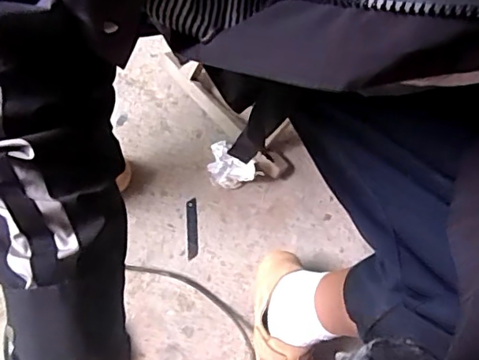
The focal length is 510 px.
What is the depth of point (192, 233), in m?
0.832
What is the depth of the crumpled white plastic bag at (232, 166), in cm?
83.4
